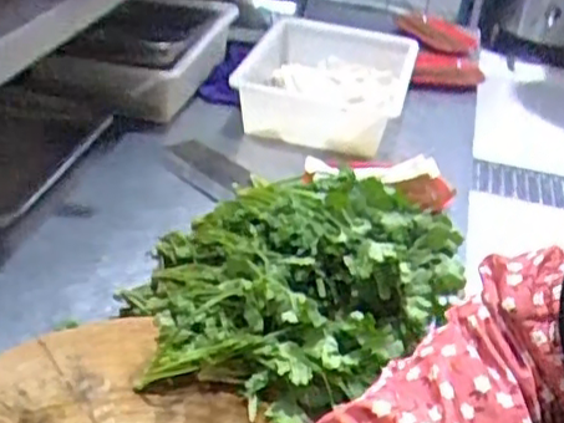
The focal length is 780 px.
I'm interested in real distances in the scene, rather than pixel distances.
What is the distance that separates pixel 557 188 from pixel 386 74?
152.0 centimetres

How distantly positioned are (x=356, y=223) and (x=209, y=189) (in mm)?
407

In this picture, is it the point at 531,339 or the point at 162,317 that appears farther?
the point at 162,317

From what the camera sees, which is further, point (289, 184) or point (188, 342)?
point (289, 184)

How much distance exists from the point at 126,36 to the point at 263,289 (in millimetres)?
569

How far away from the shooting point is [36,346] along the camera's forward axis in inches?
27.48

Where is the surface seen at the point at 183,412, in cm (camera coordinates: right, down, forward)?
(-8.3, 17.1, 66.9)

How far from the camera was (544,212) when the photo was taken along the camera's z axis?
252.0cm

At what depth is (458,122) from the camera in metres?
1.405

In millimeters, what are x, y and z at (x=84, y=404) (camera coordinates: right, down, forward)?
(-165, 162, 663)

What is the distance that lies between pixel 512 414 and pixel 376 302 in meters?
0.343

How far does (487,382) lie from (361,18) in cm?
132.9

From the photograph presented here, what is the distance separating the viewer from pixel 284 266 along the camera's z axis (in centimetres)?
72.7

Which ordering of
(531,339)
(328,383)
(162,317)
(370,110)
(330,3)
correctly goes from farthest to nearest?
(330,3), (370,110), (162,317), (328,383), (531,339)

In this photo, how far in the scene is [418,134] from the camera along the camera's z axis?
128.1cm

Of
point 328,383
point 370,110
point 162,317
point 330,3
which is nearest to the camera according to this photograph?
point 328,383

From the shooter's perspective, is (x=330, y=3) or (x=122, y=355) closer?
(x=122, y=355)

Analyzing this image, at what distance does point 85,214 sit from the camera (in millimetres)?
1002

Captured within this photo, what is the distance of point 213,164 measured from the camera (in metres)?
1.149

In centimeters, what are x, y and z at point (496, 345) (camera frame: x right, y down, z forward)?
(11.5, 7.2, 41.5)

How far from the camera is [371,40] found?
144.4 cm

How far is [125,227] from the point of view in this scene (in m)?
1.012

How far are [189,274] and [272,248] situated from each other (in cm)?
8.5
